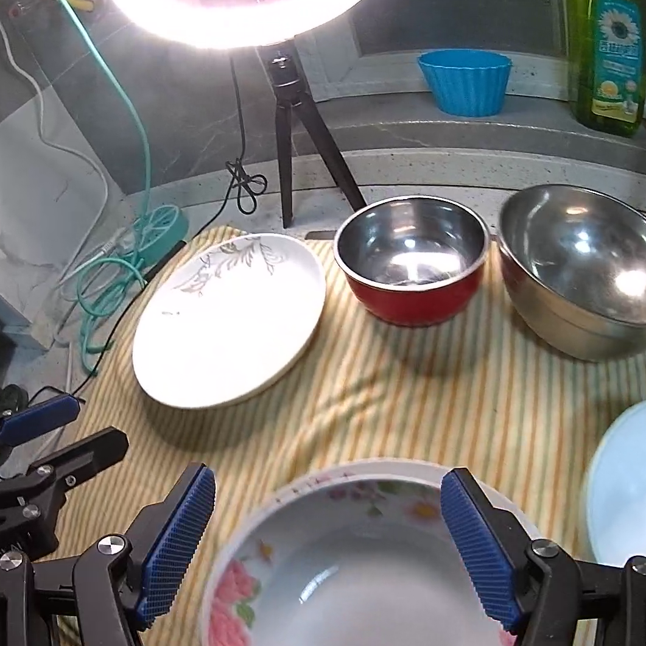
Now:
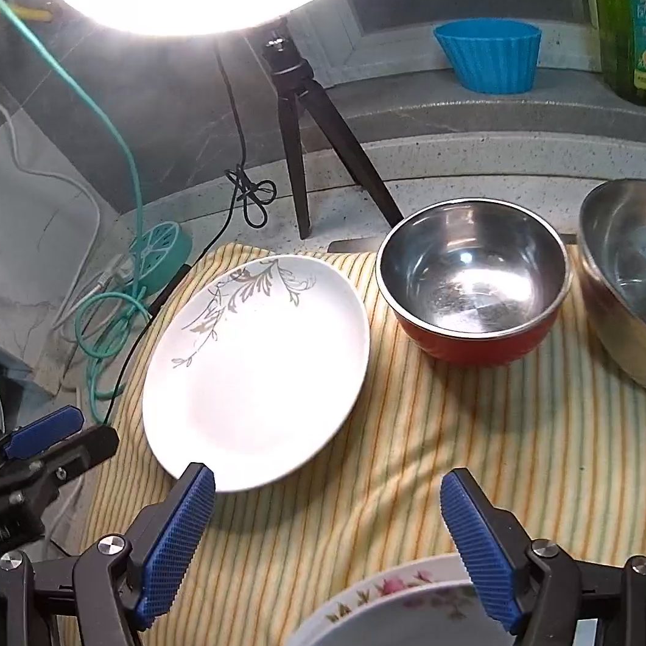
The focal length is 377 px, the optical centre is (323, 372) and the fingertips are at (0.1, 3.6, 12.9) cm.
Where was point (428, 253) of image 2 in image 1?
[378, 236]
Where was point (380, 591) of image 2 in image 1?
[310, 487]
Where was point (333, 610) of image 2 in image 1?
[272, 507]
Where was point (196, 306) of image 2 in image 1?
[188, 270]
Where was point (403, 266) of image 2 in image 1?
[358, 245]
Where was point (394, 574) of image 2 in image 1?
[325, 474]
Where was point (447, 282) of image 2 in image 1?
[394, 262]
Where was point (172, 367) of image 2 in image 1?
[162, 317]
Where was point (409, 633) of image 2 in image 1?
[335, 528]
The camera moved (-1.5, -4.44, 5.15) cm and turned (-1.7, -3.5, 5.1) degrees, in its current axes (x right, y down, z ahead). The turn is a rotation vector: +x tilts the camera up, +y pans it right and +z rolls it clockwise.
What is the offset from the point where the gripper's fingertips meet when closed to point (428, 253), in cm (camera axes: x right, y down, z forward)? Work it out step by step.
Match in image 1: (378, 236)
Lens distortion: too large to triangulate
Depth by eye ≈ 22.2 cm
Right of the camera ≈ 6.6 cm
Down from the camera ≈ -7.5 cm
Offset = (right, down, depth) - fingertips = (6.6, -7.5, 22.2) - (0.1, 3.6, 12.9) = (6.5, -11.1, 9.3) cm
Between the fingers? no
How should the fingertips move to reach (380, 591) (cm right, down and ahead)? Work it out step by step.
Match in image 1: (310, 487)
Lens distortion: too large to triangulate
Depth by eye ≈ 15.5 cm
Right of the camera ≈ 2.7 cm
Down from the camera ≈ 10.3 cm
Offset = (right, down, depth) - fingertips = (2.7, 10.3, 15.5) - (0.1, 3.6, 12.9) = (2.6, 6.7, 2.6) cm
Between the fingers? no
